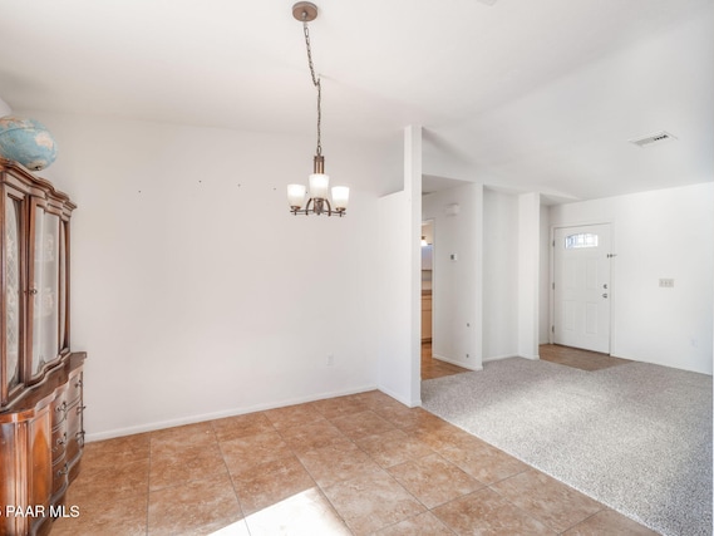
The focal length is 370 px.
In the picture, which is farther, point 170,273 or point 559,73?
point 170,273

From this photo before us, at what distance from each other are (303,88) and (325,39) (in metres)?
0.66

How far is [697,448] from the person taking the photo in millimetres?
2920

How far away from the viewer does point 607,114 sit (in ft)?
11.4

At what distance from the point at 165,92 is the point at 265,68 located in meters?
0.88

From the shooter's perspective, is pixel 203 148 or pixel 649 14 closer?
pixel 649 14

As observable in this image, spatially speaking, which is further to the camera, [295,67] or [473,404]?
[473,404]

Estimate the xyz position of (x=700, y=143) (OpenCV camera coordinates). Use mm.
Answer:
(3511, -1268, 3809)

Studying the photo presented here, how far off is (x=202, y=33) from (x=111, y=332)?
8.31 feet

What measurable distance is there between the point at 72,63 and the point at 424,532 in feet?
11.9

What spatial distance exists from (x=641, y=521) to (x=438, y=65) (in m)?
3.09

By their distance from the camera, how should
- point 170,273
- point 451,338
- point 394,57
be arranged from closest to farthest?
1. point 394,57
2. point 170,273
3. point 451,338

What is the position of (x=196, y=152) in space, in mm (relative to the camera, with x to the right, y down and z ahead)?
(-1525, -1096, 3535)

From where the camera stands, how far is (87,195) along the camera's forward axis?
3.17 m

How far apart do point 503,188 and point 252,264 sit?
3.83 meters

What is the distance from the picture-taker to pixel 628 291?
18.7 feet

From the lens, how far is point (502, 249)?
19.0ft

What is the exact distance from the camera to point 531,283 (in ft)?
18.9

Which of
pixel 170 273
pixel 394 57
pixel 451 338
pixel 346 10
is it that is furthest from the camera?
pixel 451 338

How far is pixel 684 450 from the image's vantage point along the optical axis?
290cm

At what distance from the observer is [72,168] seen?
3127mm

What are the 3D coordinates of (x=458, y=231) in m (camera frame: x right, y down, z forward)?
(1.48, -0.53, 5.42)

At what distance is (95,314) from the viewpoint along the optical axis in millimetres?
3201
